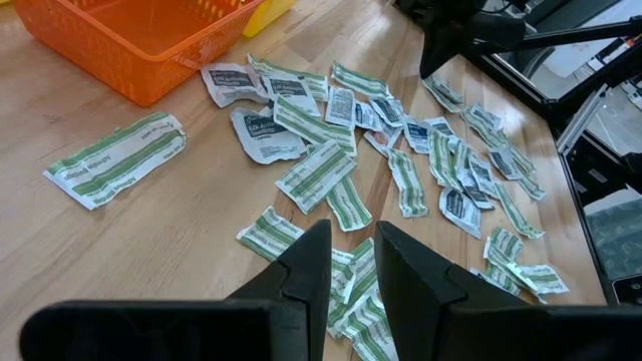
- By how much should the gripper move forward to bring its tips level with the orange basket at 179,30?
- Approximately 22.8 centimeters.
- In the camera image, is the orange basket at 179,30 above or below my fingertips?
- The orange basket at 179,30 appears above the fingertips in the camera image.
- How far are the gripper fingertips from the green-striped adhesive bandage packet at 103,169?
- Around 17.1 centimeters, I'd say.
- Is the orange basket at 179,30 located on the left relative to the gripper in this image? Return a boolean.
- true
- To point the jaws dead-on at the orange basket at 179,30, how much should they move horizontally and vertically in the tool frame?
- The gripper should go 14.3 centimeters left and 8.6 centimeters up.
